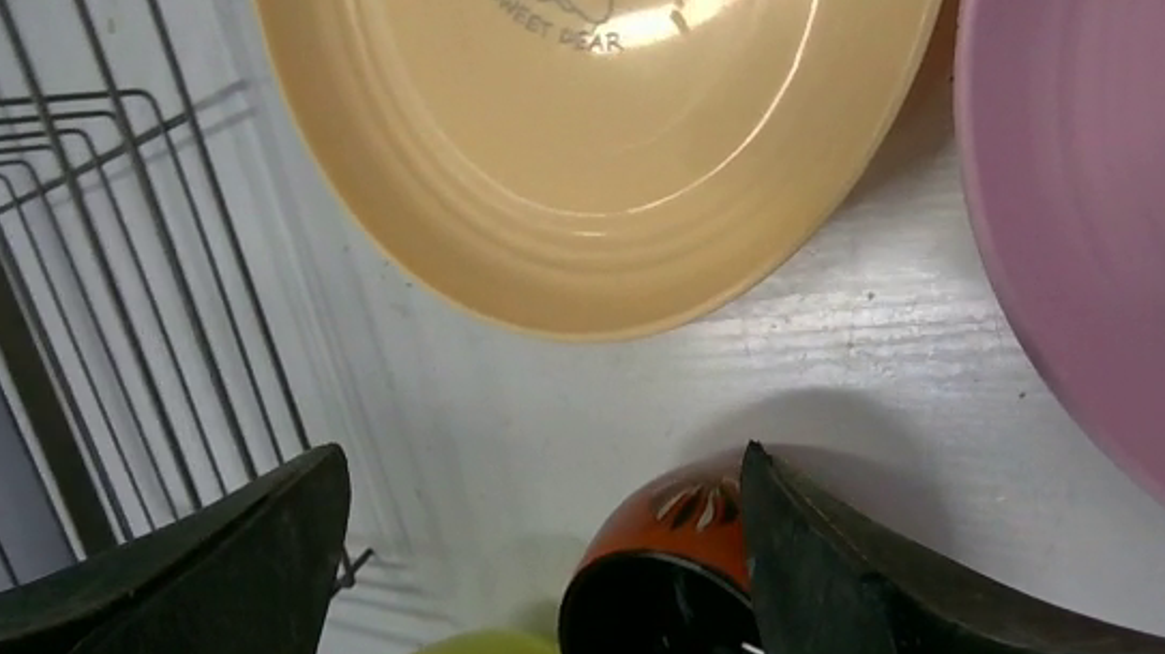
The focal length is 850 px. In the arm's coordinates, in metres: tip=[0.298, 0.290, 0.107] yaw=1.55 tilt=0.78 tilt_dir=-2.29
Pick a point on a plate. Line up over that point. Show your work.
Plate: at (588, 84)
Spot straight below the gripper: (773, 320)
Error right in the image ≈ -0.057 m
Error up in the image ≈ 0.056 m
Image right, in the arm's axes = (cos(yaw), sin(yaw)) = (cos(1.55), sin(1.55)) = (0.021, 1.000)
Image up, in the arm's axes = (-sin(yaw), cos(yaw)) = (-1.000, 0.021)
Move = error right × image right + error up × image up = -0.057 × (0.021, 1.000) + 0.056 × (-1.000, 0.021) = (-0.057, -0.056) m
Target = tip + move = (0.298, 0.290) + (-0.057, -0.056) = (0.241, 0.234) m
Length of the move = √((-0.057)² + (-0.056)²) = 0.080 m
Lined up before the move (within 0.02 m)? 0.080 ≥ 0.02, so no
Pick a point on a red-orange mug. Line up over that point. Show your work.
Red-orange mug: at (661, 646)
Spot straight below the gripper: (773, 320)
Error right in the image ≈ -0.011 m
Error up in the image ≈ -0.091 m
Image right, in the arm's axes = (cos(yaw), sin(yaw)) = (cos(1.55), sin(1.55)) = (0.021, 1.000)
Image up, in the arm's axes = (-sin(yaw), cos(yaw)) = (-1.000, 0.021)
Move = error right × image right + error up × image up = -0.011 × (0.021, 1.000) + (-0.091) × (-1.000, 0.021) = (0.091, -0.013) m
Target = tip + move = (0.298, 0.290) + (0.091, -0.013) = (0.389, 0.277) m
Length of the move = √(0.091² + (-0.013)²) = 0.092 m
Lined up before the move (within 0.02 m)? 0.092 ≥ 0.02, so no
